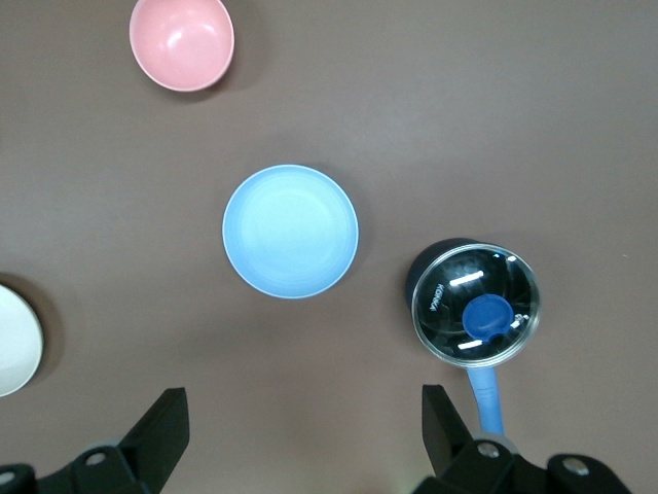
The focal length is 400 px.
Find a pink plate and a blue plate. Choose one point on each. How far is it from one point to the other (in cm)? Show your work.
Pink plate: pixel (181, 38), depth ≈ 55.3 cm
Blue plate: pixel (291, 226), depth ≈ 60.1 cm
Difference across the image ≈ 30.2 cm
Depth difference = 60.1 − 55.3 = 4.8 cm
Total distance = √(difference across the image² + depth difference²) = √(30.2² + 4.8²) = 30.6 cm
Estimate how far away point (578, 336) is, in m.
0.61
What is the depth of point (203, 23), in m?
0.55
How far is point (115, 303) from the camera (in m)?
0.63
